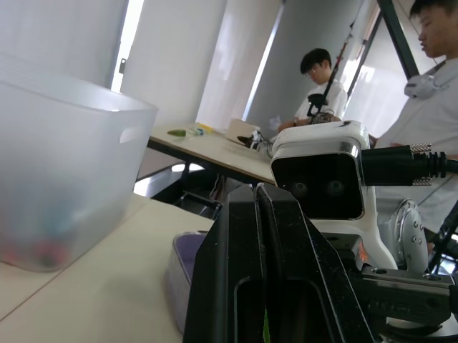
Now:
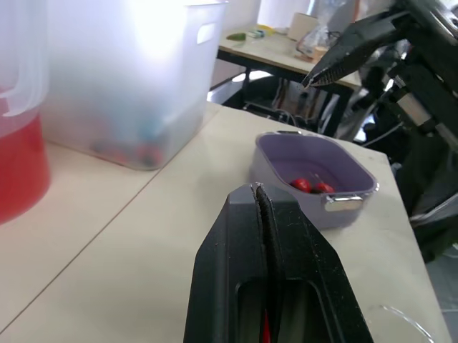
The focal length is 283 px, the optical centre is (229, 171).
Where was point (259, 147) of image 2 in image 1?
[175, 249]
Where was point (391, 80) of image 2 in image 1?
hidden
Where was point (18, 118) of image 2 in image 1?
out of view
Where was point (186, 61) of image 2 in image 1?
[106, 159]
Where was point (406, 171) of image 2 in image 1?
hidden
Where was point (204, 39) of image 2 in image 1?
[129, 140]
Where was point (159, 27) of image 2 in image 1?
[78, 128]
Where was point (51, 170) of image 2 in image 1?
out of view
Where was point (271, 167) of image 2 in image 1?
[183, 272]
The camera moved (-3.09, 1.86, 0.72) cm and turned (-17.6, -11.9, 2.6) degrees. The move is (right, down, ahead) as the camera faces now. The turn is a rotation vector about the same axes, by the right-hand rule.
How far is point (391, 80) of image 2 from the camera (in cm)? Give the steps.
In image 1: hidden, so can't triangulate
Estimated depth ~ 16.5 cm
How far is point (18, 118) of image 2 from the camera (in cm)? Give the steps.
In image 1: out of view, so can't triangulate
Estimated depth ~ 27.4 cm
